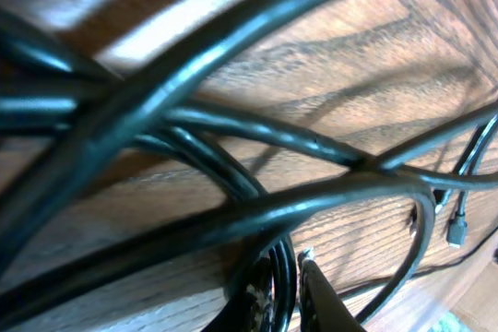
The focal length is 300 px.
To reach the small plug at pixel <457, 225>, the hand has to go right.
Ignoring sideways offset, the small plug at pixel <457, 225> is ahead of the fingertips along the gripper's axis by 0.12 metres.
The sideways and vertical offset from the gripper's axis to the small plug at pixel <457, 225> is 0.14 metres right and 0.07 metres down.
